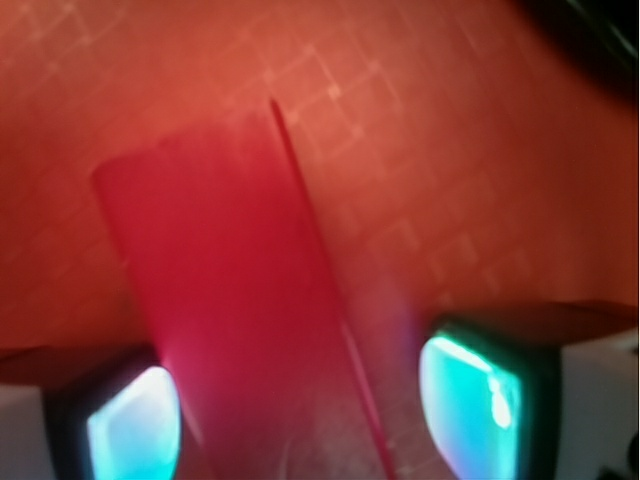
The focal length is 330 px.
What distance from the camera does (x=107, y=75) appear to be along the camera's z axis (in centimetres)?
6.5

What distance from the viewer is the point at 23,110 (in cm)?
6.5

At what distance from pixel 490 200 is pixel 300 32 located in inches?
2.07

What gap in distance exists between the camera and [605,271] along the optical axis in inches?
2.77

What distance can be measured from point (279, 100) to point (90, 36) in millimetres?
43

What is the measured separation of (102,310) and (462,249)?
0.257 ft

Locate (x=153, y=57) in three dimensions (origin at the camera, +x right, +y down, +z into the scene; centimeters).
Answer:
(-3.1, -3.8, 6.5)

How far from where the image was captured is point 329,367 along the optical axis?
6.9 cm

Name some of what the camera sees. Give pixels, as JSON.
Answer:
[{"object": "block", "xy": [235, 301]}]

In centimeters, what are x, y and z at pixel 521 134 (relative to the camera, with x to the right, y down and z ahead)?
(4.6, -2.3, 6.7)

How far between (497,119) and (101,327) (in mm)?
96

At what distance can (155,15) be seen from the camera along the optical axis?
0.210 feet

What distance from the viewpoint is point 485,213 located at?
6.9 centimetres

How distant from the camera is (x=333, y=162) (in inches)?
2.66

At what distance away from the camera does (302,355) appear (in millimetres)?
69
